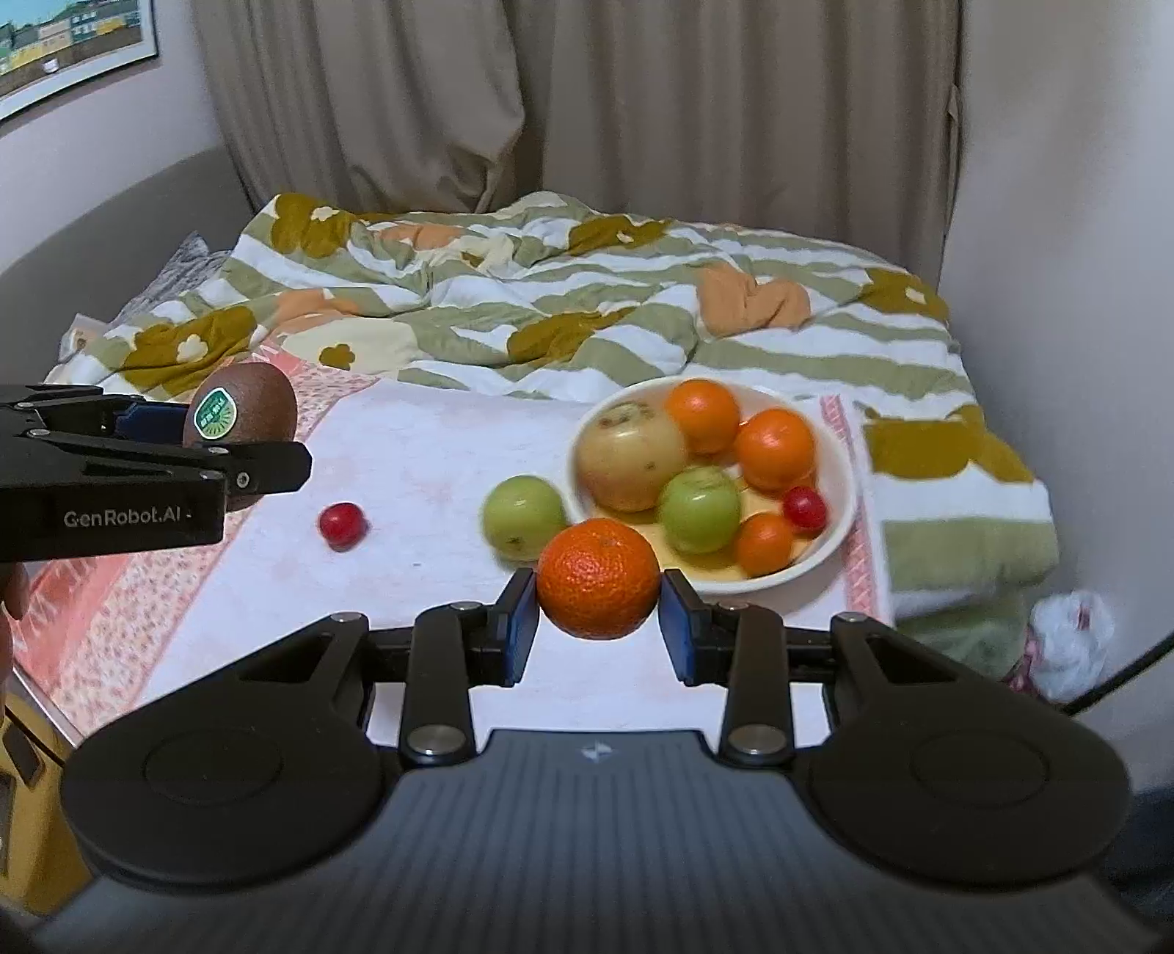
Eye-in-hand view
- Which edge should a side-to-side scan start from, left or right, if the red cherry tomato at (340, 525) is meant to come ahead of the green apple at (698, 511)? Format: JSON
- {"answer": "left"}
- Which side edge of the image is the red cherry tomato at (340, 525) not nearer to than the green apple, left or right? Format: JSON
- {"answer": "right"}
